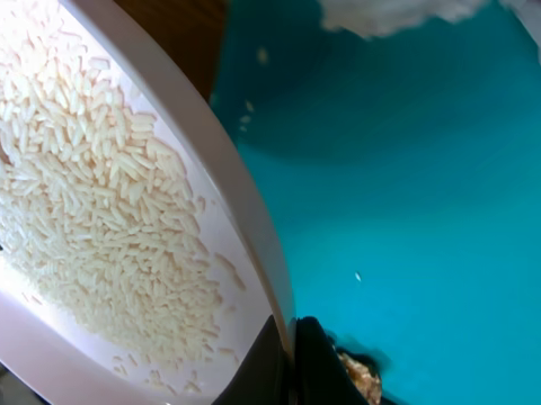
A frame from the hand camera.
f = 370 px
Along the camera's viewing axis, the spot at pixel (287, 368) is 3 in out.
distance from the spot at pixel (517, 70) to the spot at pixel (157, 29) is roughly 7 in
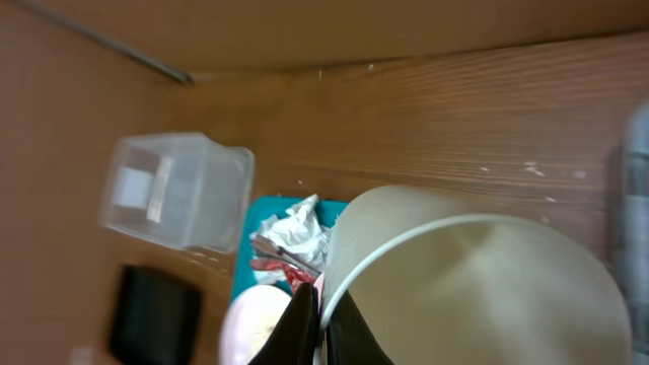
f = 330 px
Along the camera's viewing axis, the spot at pixel (23, 96) is 25 in out.
distance from the spot at pixel (305, 232) to the spot at pixel (71, 168) is roughly 24 in
